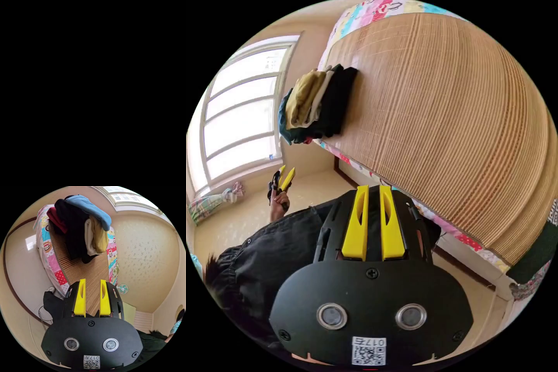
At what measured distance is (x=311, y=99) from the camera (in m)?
0.28
